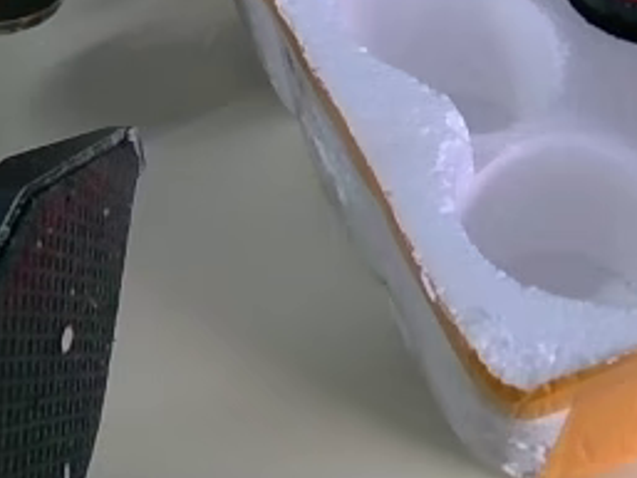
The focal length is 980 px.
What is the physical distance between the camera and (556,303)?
216 mm

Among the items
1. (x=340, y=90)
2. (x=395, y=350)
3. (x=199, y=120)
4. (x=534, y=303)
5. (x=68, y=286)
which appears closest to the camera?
(x=68, y=286)

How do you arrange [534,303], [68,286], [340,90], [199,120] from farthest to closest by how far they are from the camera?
[199,120] → [340,90] → [534,303] → [68,286]

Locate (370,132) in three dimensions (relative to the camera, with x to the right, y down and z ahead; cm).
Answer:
(1.4, -2.8, 25.6)

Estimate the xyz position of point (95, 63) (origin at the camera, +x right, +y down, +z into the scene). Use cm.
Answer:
(-9.2, -7.3, 40.1)

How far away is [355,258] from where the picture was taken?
13.51 inches

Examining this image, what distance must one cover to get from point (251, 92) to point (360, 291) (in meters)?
0.10

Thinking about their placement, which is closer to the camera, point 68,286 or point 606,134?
point 68,286

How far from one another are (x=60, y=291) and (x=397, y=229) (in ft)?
0.55

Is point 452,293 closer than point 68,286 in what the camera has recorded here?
No

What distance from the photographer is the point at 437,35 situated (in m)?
0.29

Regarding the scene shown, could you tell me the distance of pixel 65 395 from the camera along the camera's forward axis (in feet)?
0.27

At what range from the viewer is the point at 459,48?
294 mm

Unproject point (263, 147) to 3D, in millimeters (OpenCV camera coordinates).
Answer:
(-20, -35, 372)

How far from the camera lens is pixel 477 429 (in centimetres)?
26.4

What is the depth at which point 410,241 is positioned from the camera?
0.23m

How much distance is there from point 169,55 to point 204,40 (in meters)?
0.02

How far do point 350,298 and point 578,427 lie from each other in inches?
4.52

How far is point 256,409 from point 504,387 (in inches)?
4.96

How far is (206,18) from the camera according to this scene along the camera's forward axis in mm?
407

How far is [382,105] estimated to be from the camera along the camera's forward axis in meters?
0.26

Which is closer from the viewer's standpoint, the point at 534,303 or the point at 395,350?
the point at 534,303

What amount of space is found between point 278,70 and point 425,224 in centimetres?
13.4
